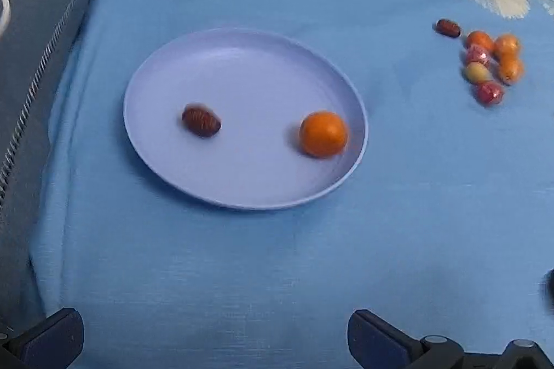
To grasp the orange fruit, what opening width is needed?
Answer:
4.0 centimeters.
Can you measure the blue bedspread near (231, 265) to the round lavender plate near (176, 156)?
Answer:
9.7 centimeters.
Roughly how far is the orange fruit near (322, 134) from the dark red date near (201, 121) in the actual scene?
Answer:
9.5 centimeters.
